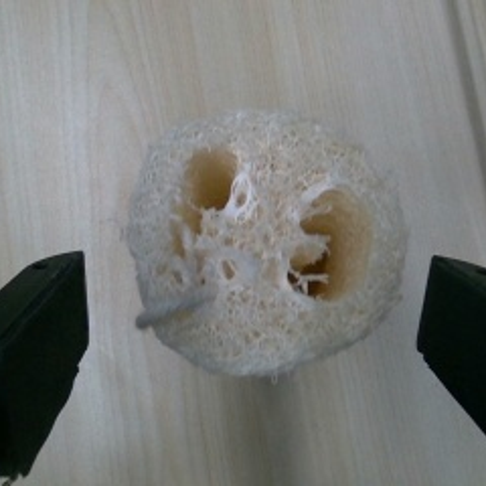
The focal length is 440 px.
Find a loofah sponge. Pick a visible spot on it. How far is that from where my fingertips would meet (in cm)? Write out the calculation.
Where the fingertips would meet: at (244, 268), depth: about 11.2 cm
Loofah sponge: at (268, 233), depth: about 9.3 cm
Ahead = object depth - fingertip depth = 9.3 - 11.2 = -1.9 cm
Right of the fingertips: about 0.3 cm
Down from the fingertips: about -0.8 cm
Distance = sqrt(ahead^2 + right^2 + down^2) = sqrt((-1.9)^2 + 0.3^2 + (-0.8)^2) = 2.1 cm
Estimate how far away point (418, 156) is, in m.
0.171
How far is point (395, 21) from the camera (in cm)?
17.4
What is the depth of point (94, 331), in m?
0.175
